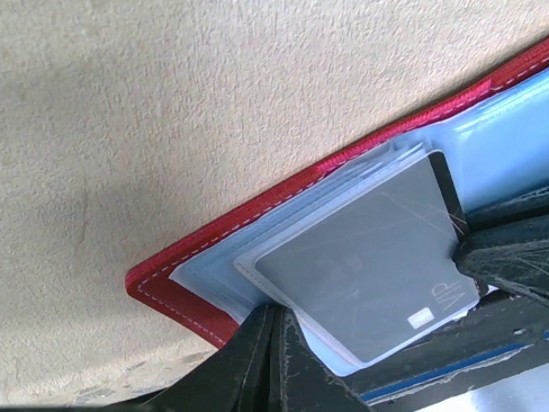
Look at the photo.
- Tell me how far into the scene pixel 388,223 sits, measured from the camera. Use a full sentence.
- Pixel 388,223 is at a depth of 12.9 cm.
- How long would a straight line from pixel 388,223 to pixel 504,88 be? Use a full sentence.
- The distance separating pixel 388,223 and pixel 504,88 is roughly 4.3 cm.
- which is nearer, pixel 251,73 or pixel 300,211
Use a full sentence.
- Between pixel 300,211 and pixel 251,73, the nearer to the camera turns out to be pixel 251,73.
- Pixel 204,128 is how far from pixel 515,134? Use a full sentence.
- The actual distance between pixel 515,134 and pixel 204,128 is close to 7.8 cm.
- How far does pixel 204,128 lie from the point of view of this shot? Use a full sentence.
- From the viewpoint of this photo, pixel 204,128 is 9.9 cm away.
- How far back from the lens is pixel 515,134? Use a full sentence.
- The depth at pixel 515,134 is 12.0 cm.
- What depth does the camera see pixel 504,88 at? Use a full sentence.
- Pixel 504,88 lies at roughly 11.1 cm from the camera.
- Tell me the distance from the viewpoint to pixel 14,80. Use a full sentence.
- Looking through the camera, pixel 14,80 is about 8.1 cm away.
